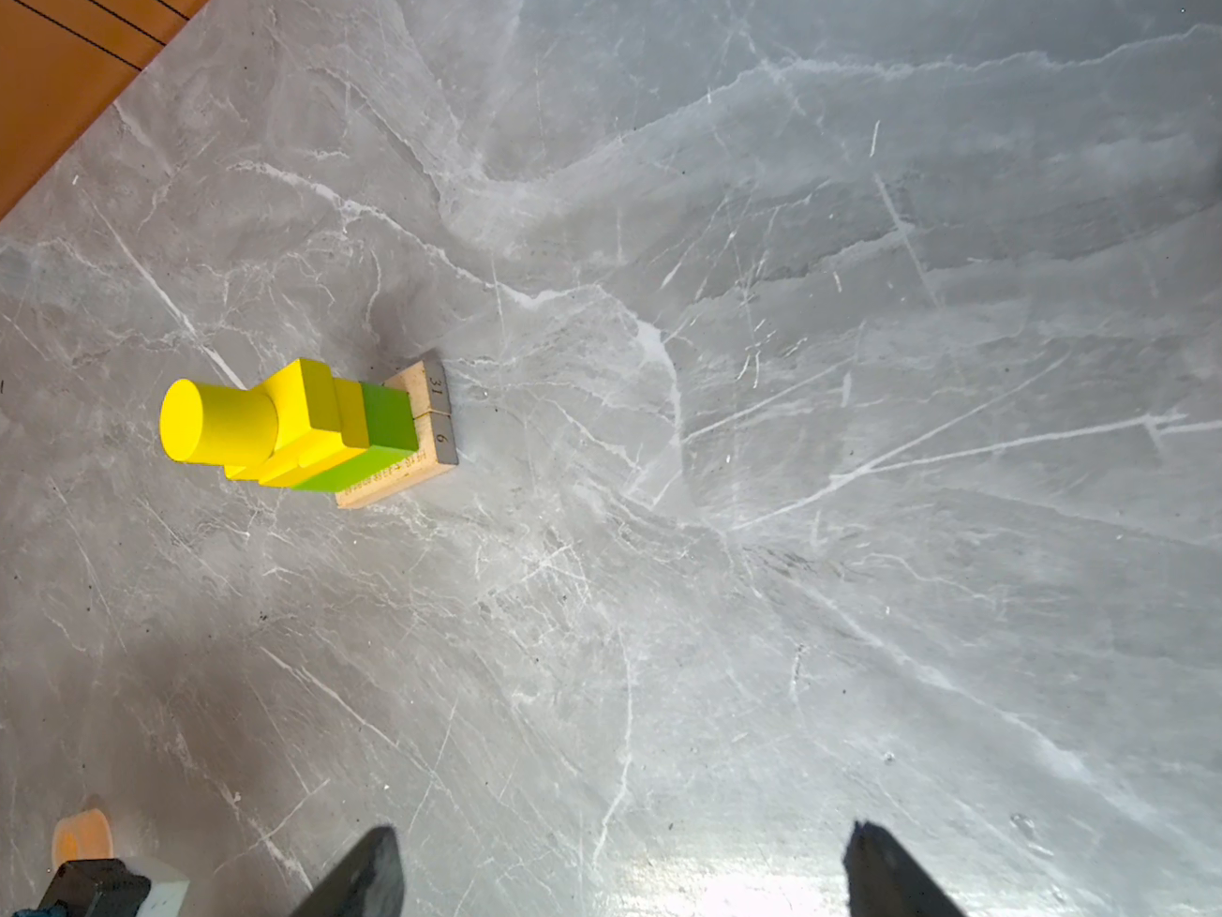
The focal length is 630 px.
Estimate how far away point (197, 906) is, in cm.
41.1
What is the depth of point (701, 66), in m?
0.26
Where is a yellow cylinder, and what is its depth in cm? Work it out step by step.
Pixel: (217, 425)
Edges: (213, 464), (223, 387)
Size in pixels = sqrt((223 - 213)^2 + (464 - 387)^2) = 78 px
Real size: about 2.9 cm
Distance = focal length * real size / size in pixels = 630 * 2.9 / 78 = 23.4 cm
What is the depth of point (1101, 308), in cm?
19.2
